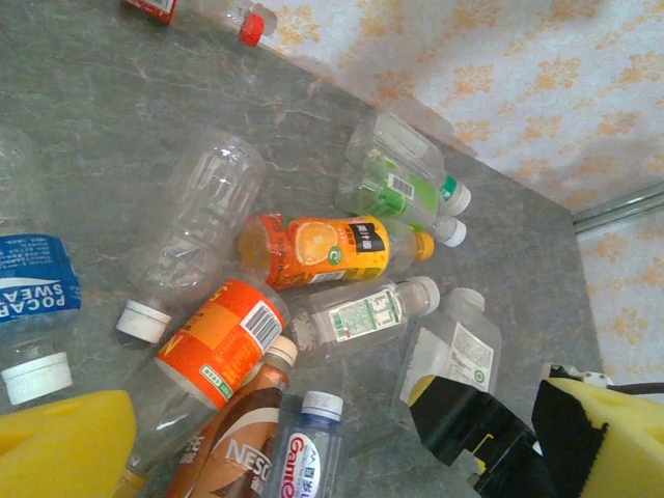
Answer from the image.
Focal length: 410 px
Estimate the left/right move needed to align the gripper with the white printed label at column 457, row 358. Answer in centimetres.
12.2 right
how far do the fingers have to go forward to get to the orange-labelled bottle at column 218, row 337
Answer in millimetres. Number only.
148
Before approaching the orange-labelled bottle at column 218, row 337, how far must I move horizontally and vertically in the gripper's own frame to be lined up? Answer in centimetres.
7.6 left, 9.8 down
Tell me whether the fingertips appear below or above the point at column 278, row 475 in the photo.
above
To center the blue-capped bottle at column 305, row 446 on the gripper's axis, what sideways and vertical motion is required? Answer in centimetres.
1.9 left, 18.3 down
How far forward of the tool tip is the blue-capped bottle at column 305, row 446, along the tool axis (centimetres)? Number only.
13.2
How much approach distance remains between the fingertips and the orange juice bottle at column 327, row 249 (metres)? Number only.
0.240
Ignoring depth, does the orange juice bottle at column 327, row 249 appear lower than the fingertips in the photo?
no
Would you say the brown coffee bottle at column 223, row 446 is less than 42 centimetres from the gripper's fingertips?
yes
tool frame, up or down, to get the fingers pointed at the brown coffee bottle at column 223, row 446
down
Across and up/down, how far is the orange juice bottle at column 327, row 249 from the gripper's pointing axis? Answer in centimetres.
0.5 left, 7.7 down
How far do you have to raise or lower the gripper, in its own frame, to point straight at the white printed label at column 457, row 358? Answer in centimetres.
19.7 down
